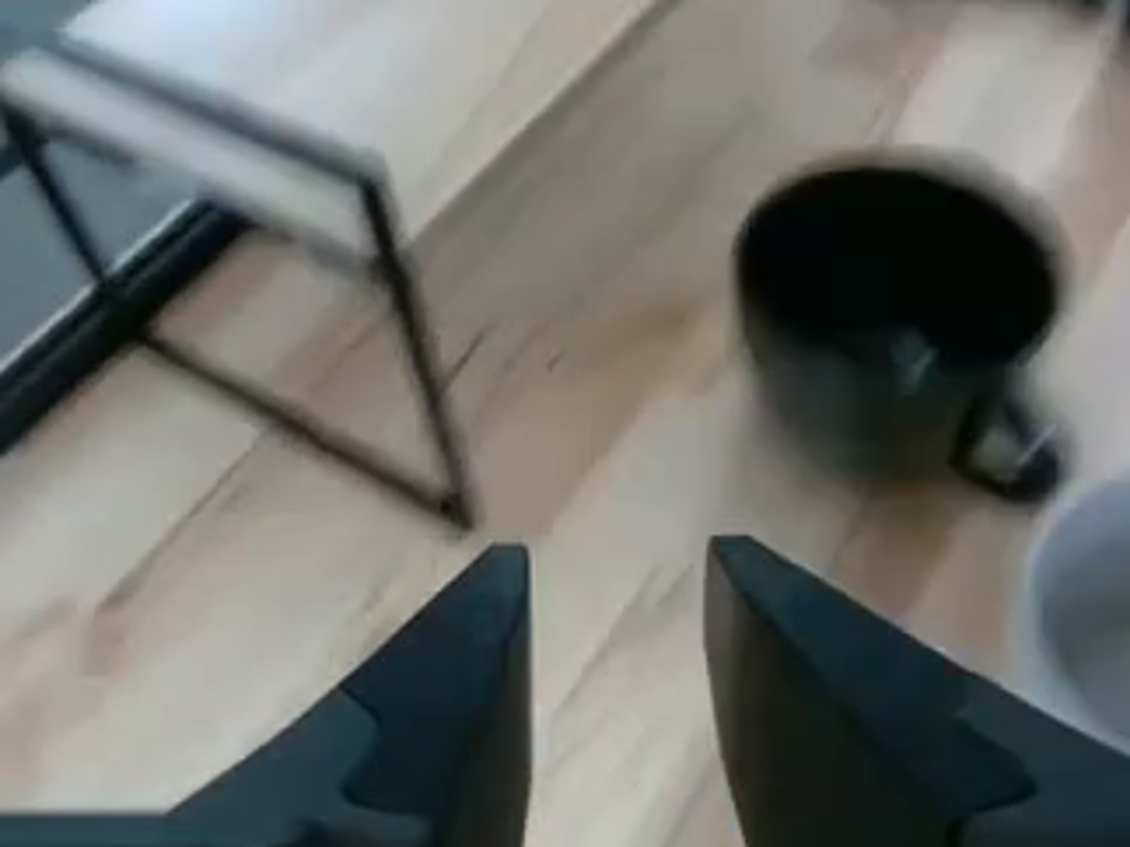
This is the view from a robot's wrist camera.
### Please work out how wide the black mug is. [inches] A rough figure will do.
roughly 4 inches

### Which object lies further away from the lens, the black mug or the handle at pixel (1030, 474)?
the black mug

